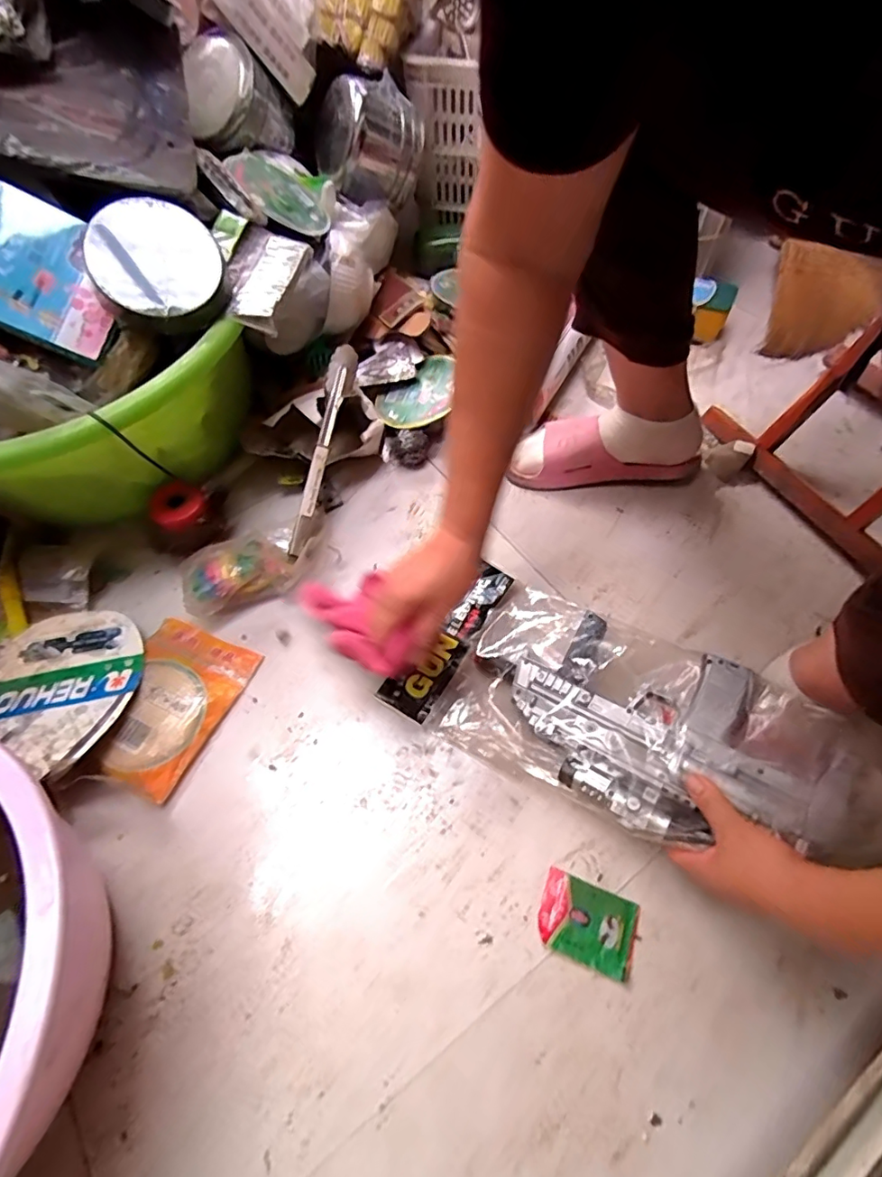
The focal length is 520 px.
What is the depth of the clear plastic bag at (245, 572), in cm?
61.6
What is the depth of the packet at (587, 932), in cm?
44.6
